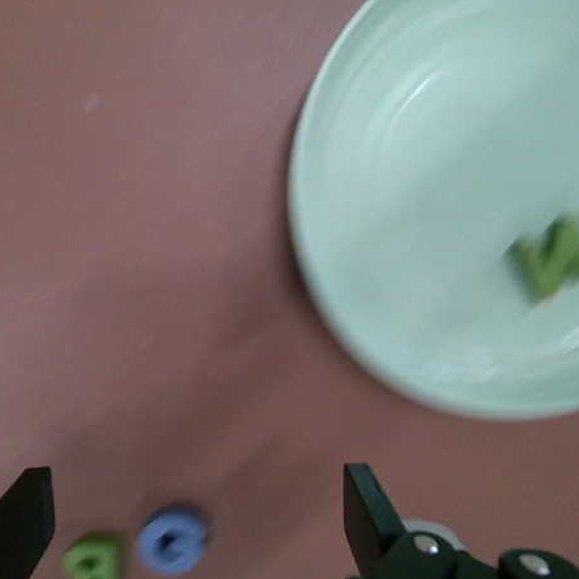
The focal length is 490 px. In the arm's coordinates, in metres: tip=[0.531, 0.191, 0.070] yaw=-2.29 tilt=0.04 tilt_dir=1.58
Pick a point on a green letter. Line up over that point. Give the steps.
Green letter: pixel (555, 257)
Where the gripper would land: (211, 396)
Error right in the image ≈ 0.157 m
Error up in the image ≈ 0.067 m
Image right, in the arm's axes = (cos(yaw), sin(yaw)) = (cos(-2.29), sin(-2.29)) = (-0.659, -0.752)
Image up, in the arm's axes = (-sin(yaw), cos(yaw)) = (0.752, -0.659)
Move = error right × image right + error up × image up = 0.157 × (-0.659, -0.752) + 0.067 × (0.752, -0.659) = (-0.053, -0.162) m
Goal = tip + move = (0.531, 0.191) + (-0.053, -0.162) = (0.478, 0.029) m
Distance to move = √((-0.053)² + (-0.162)²) = 0.170 m
Lined up before moving (within 0.02 m)? 0.170 ≥ 0.02, so no
